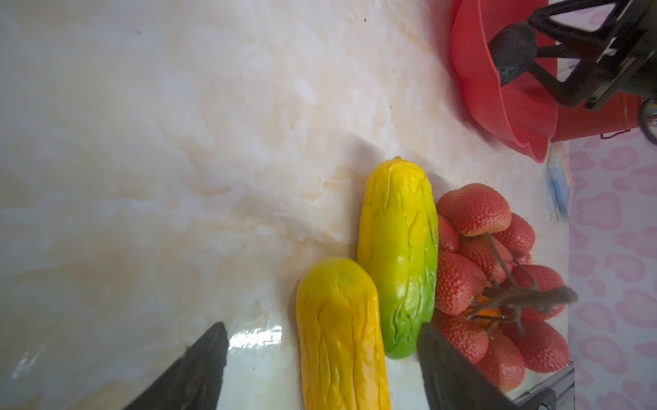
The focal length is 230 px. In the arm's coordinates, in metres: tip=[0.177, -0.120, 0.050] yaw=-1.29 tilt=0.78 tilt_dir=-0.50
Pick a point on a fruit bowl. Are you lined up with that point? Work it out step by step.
Fruit bowl: at (514, 110)
Where the gripper would land, going straight down: (272, 303)
Offset right in the image ≈ 0.347 m
Offset up in the image ≈ 0.184 m
Image right, in the arm's axes = (cos(yaw), sin(yaw)) = (cos(-1.29), sin(-1.29)) = (0.277, -0.961)
Image up, in the arm's axes = (-sin(yaw), cos(yaw)) = (0.961, 0.277)
Move = offset right × image right + offset up × image up = 0.347 × (0.277, -0.961) + 0.184 × (0.961, 0.277) = (0.273, -0.282) m
Goal = tip + move = (0.177, -0.120) + (0.273, -0.282) = (0.450, -0.402) m
Distance to move = √(0.273² + (-0.282)²) = 0.392 m
Lined up (within 0.02 m)? 0.392 ≥ 0.02, so no
